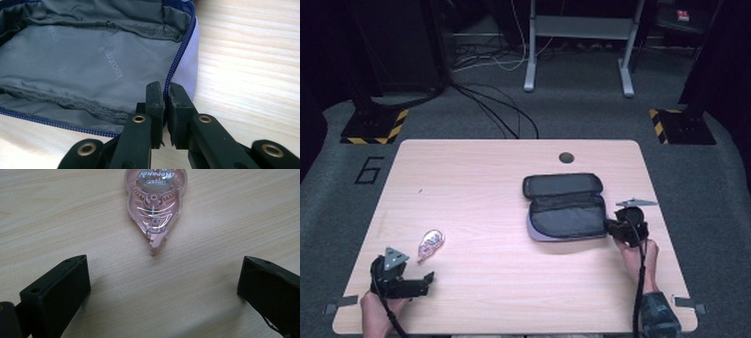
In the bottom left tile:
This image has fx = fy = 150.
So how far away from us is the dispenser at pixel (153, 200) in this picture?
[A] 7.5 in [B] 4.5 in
[B] 4.5 in
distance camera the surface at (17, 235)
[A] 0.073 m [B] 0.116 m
[B] 0.116 m
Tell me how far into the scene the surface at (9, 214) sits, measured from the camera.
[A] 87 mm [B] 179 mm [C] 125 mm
[C] 125 mm
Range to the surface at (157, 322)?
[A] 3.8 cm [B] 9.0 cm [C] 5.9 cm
[B] 9.0 cm
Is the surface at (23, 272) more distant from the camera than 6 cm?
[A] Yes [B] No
[A] Yes
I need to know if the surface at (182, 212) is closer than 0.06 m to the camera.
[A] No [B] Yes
[A] No
